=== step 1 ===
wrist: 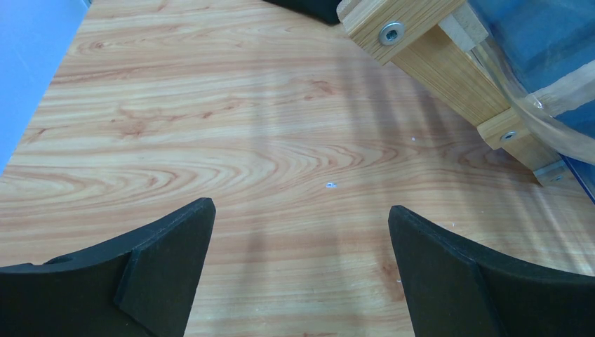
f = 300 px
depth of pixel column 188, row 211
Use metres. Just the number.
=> 0.124
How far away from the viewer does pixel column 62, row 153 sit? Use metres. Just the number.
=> 0.271
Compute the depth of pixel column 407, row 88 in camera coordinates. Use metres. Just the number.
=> 0.286
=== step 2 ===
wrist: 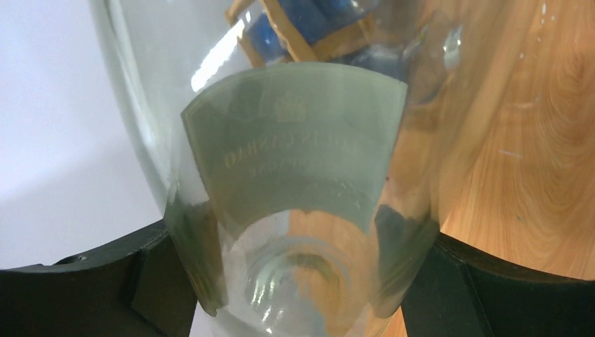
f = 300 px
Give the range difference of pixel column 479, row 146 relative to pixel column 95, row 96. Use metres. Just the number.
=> -0.236
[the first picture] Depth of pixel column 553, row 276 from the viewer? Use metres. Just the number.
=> 0.067
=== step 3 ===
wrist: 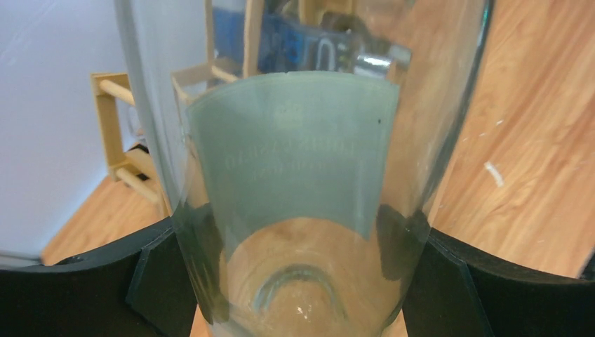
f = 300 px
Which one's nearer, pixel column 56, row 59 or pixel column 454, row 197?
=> pixel column 454, row 197
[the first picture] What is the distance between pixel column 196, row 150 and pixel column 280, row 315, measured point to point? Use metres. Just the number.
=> 0.153
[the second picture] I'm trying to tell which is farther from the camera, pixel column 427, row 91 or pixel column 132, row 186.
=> pixel column 132, row 186
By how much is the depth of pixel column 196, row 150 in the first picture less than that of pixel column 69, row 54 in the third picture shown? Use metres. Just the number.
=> 0.245
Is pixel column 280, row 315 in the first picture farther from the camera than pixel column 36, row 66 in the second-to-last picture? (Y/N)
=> N
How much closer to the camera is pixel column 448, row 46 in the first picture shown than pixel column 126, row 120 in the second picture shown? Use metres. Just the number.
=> 0.486
